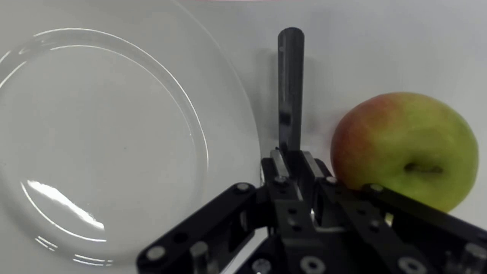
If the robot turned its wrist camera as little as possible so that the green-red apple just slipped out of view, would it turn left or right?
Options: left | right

left

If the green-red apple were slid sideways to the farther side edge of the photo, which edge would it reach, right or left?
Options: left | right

left

